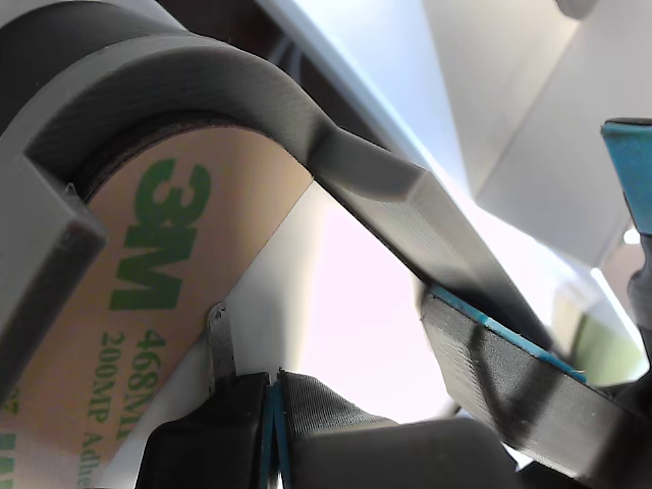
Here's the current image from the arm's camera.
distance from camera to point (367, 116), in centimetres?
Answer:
26.5
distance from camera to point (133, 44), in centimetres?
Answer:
9.2
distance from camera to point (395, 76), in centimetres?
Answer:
25.6
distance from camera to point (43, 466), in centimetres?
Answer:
9.8
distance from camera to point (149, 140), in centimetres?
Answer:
8.9
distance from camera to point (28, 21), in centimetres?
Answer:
11.6
